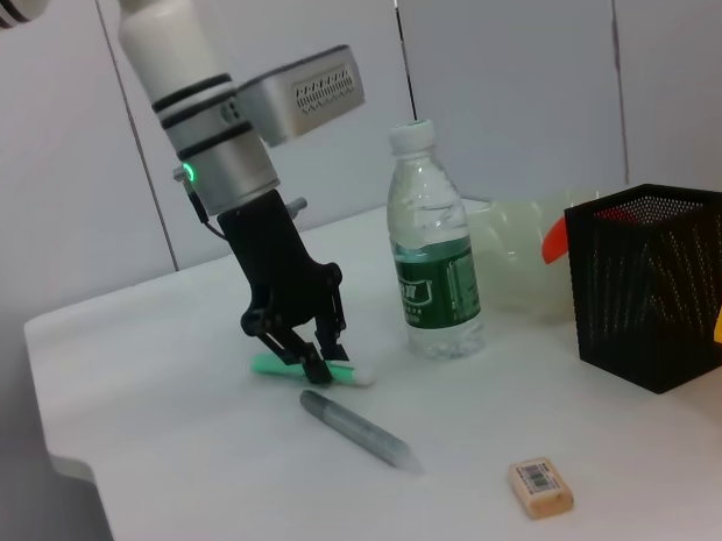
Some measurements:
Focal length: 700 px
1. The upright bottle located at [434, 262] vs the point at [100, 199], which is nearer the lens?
The closer one is the upright bottle located at [434, 262].
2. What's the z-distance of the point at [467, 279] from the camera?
53.2 cm from the camera.
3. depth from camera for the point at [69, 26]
Close to 83.8 cm.
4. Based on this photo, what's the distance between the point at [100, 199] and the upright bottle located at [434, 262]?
They're about 54.5 cm apart.
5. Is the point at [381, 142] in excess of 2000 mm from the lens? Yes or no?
No
